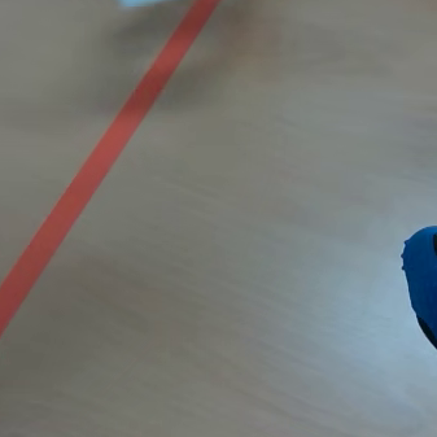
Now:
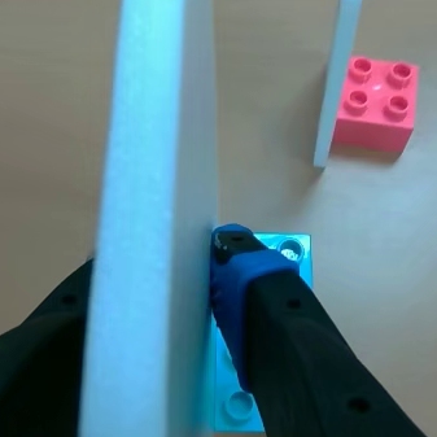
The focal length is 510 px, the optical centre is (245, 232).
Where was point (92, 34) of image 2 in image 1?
[346, 121]
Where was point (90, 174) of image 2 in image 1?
[339, 218]
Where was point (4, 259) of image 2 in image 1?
[277, 263]
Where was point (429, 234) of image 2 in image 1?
out of view
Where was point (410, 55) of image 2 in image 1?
out of view
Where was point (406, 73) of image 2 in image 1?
out of view
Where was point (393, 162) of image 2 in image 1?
out of view
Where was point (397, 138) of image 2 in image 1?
out of view
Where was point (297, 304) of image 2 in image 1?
on the gripper
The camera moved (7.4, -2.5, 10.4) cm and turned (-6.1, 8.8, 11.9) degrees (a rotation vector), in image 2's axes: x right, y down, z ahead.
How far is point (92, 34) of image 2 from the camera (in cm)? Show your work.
Match in image 1: (346, 121)
Lens distortion: small
Without the rotation = (346, 121) rotated by (6.1, -8.8, -11.9) degrees = (238, 54)
Parallax in x = 238 - 92 = 146 px
Pixels from centre = 238 - 245 = -7 px
Depth = (focal length * move right - pixels from centre * move ahead) / parallax = (510 * 7.4 - (-7) * 10.4) / 146 = (3774 - (-72.8)) / 146 = 3846.8 / 146 = 26.3 cm
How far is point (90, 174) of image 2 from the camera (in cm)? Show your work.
Match in image 1: (339, 218)
Lens distortion: small
Without the rotation = (339, 218) rotated by (6.1, -8.8, -11.9) degrees = (250, 153)
Parallax in x = 250 - 90 = 160 px
Pixels from centre = 250 - 245 = 5 px
Depth = (focal length * move right - pixels from centre * move ahead) / parallax = (510 * 7.4 - 5 * 10.4) / 160 = (3774 - 52) / 160 = 3722 / 160 = 23.3 cm
